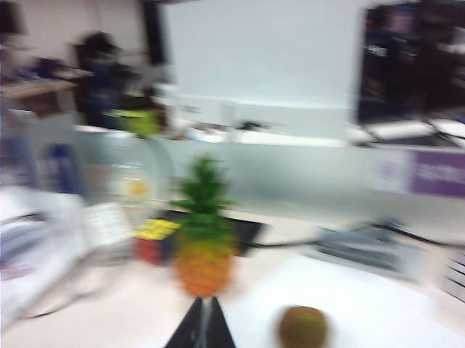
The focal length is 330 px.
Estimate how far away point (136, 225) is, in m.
0.725
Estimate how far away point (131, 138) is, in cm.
69.0
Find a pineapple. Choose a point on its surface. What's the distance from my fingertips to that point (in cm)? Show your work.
Where the fingertips would meet: pixel (205, 301), depth ~ 9.6 cm
Pineapple: pixel (205, 250), depth ~ 46.8 cm
Forward = object depth - fingertip depth = 46.8 - 9.6 = 37.2 cm
Right of the fingertips ~ -3.5 cm
Down from the fingertips ~ 7.3 cm
Distance = sqrt(forward**2 + right**2 + down**2) = sqrt(37.2**2 + (-3.5)**2 + 7.3**2) = 38.1 cm
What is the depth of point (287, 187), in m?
0.678
